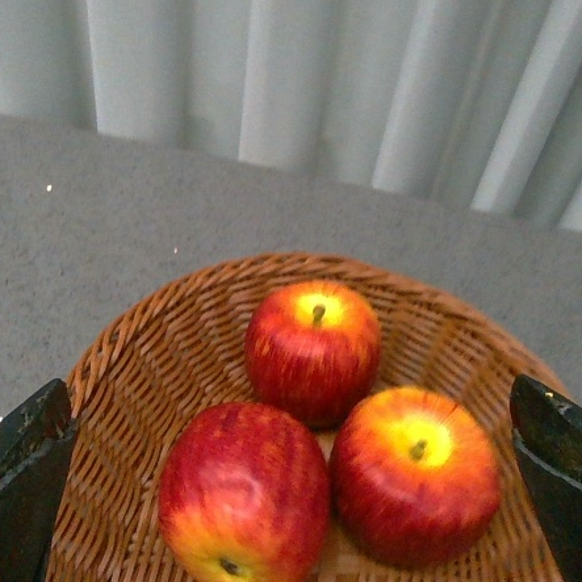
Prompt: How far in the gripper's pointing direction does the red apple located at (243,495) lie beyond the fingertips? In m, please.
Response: 0.041 m

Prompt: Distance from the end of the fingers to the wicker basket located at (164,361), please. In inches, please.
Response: 7.7 in

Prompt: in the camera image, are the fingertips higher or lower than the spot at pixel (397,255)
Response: lower

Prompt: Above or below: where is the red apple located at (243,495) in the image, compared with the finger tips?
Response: below

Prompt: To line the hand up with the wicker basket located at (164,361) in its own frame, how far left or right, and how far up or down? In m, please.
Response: left: 0.046 m, down: 0.118 m

